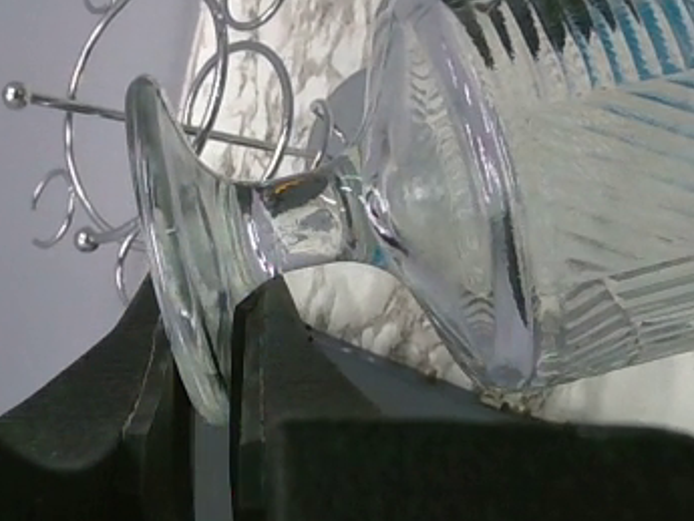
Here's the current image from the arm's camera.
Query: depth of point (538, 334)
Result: approximately 11 centimeters
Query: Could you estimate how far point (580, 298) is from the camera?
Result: approximately 10 centimeters
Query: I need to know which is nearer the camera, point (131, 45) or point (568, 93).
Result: point (568, 93)
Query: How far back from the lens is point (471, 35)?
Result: approximately 10 centimeters
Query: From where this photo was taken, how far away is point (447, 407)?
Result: approximately 51 centimeters
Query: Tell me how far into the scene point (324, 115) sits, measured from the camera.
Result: approximately 61 centimeters
